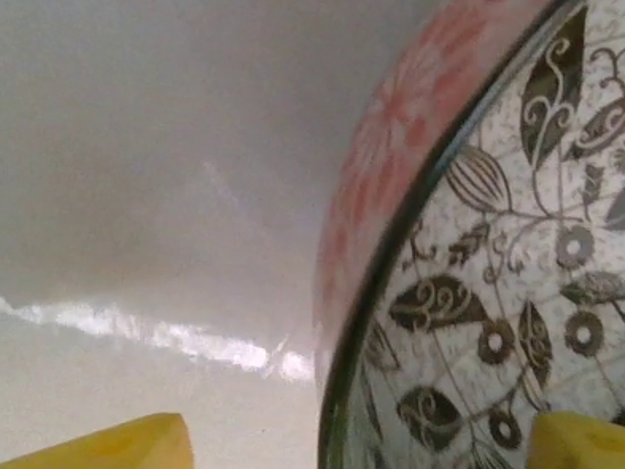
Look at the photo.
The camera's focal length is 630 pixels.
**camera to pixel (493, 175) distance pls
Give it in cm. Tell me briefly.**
I'd estimate 11.1 cm.

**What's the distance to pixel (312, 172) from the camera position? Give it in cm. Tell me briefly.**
It's about 10.5 cm away.

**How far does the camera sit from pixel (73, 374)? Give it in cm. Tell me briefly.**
Somewhere near 11.1 cm.

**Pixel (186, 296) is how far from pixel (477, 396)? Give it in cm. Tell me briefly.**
Approximately 5.6 cm.

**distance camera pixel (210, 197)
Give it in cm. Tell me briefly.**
Somewhere near 10.2 cm.

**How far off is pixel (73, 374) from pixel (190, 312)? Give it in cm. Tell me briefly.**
Estimated: 2.2 cm.

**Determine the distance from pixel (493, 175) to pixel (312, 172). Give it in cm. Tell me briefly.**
About 3.3 cm, straight-line.

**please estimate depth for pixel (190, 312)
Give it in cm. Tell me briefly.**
Looks like 11.2 cm.

